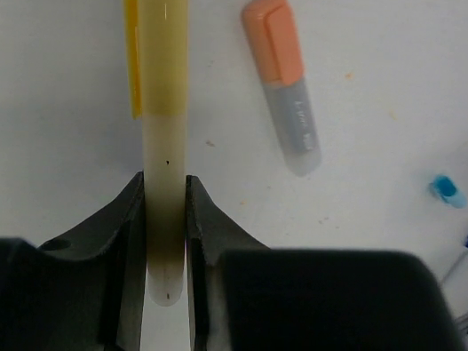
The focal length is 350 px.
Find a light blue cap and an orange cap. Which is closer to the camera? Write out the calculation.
Light blue cap: pixel (446, 190), depth ~ 33.5 cm
Orange cap: pixel (270, 28), depth ~ 16.7 cm
Compare the depths: 16.7 < 33.5
Answer: orange cap
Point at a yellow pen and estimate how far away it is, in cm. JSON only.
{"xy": [155, 3], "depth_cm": 9.0}
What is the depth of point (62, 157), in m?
0.161
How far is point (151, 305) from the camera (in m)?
0.231
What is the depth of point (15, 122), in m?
0.146
